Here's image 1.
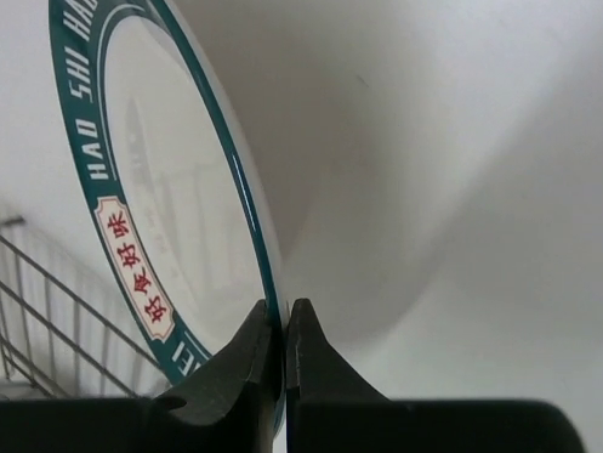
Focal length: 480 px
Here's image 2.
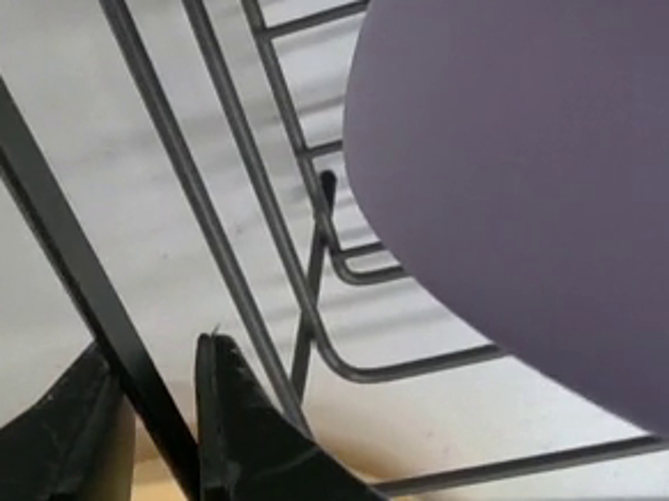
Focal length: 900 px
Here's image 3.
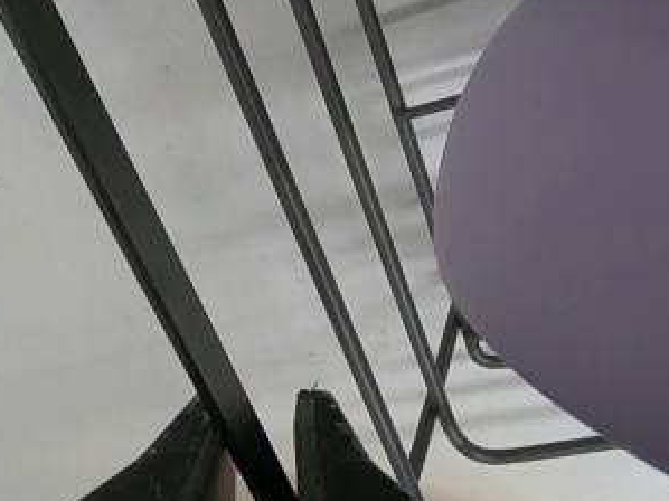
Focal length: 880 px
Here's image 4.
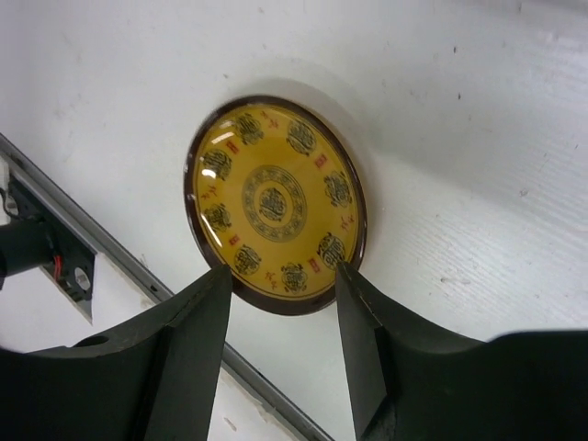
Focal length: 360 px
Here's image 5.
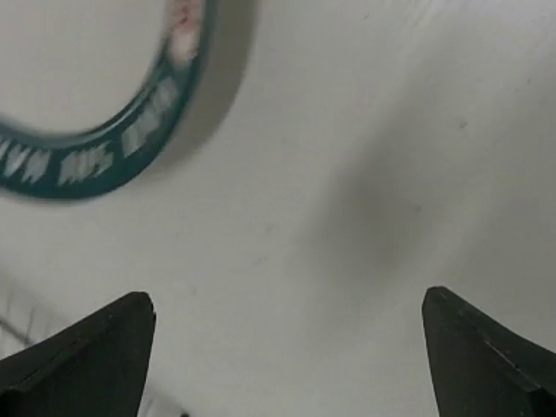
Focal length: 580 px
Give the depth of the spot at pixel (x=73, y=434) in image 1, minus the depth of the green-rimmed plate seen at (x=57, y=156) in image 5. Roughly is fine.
-23 centimetres
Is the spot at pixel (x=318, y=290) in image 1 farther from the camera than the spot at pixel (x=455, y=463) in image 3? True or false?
false
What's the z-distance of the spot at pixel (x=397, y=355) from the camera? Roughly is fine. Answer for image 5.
25 centimetres
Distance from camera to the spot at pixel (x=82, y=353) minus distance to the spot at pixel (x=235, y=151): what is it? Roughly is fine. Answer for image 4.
-20 centimetres
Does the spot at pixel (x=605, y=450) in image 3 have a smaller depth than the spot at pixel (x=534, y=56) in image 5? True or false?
false
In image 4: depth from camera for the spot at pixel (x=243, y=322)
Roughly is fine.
31 centimetres
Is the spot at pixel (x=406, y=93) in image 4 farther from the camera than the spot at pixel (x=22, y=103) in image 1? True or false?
false
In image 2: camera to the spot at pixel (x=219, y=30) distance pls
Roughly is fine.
21 centimetres
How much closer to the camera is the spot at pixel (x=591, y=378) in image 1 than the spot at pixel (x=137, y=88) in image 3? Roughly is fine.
4 centimetres
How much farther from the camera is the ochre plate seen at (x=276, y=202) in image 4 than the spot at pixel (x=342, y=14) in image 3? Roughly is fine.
4 centimetres
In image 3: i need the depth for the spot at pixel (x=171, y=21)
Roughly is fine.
22 centimetres
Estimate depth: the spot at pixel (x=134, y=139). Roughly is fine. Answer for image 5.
23 centimetres
